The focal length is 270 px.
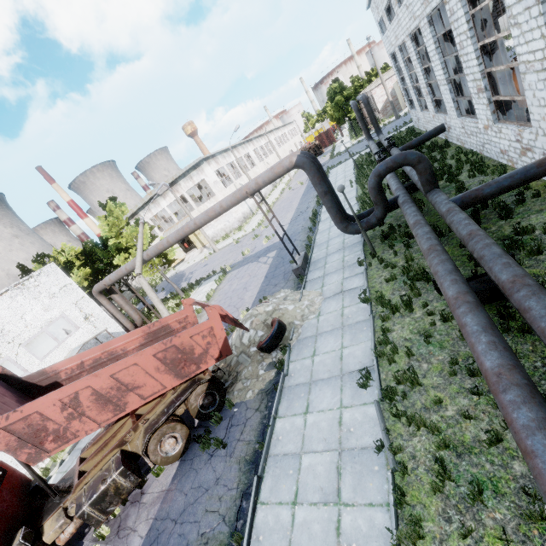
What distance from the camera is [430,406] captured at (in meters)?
5.76

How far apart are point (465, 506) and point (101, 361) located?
10761 millimetres

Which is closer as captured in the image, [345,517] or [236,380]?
[345,517]

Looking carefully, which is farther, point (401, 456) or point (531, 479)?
point (401, 456)

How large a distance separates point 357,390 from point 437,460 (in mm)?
2535

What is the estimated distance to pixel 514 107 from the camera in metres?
11.4

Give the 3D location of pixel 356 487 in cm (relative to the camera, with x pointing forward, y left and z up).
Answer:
(534, -163, -419)

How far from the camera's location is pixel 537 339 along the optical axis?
5.62 meters

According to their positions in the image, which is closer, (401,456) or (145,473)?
(401,456)

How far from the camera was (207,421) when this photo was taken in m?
9.35

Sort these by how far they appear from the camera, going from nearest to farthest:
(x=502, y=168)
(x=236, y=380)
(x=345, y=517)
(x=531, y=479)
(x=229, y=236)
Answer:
(x=531, y=479)
(x=345, y=517)
(x=236, y=380)
(x=502, y=168)
(x=229, y=236)

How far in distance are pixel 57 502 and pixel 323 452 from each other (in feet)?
25.3

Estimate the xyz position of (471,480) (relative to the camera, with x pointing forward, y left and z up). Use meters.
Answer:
(4.50, -3.27, -3.42)

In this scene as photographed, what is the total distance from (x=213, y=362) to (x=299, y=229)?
14.8 m

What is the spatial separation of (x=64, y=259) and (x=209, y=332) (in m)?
20.5

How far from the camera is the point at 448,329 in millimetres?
6984

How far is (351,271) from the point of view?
11938mm

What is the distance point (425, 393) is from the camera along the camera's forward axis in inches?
237

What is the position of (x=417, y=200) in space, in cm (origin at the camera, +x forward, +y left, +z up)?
(1289, -683, 340)

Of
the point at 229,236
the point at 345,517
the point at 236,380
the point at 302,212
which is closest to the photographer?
the point at 345,517

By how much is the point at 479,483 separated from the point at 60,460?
17013 millimetres

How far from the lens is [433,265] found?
24.1 feet

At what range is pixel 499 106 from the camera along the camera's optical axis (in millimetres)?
11523
